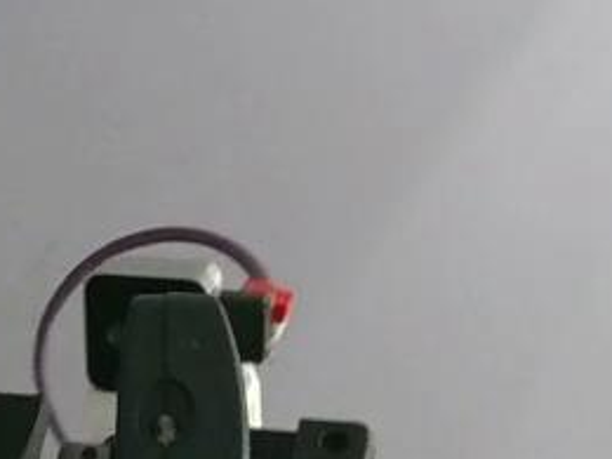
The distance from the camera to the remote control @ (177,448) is ten centimetres.
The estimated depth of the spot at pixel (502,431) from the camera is eighty-four centimetres.
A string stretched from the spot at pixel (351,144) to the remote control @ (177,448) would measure sixty-nine centimetres.
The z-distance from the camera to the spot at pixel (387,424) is eighty-three centimetres.
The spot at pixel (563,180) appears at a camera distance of eighty centimetres.
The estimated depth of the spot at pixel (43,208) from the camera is seventy-seven centimetres.
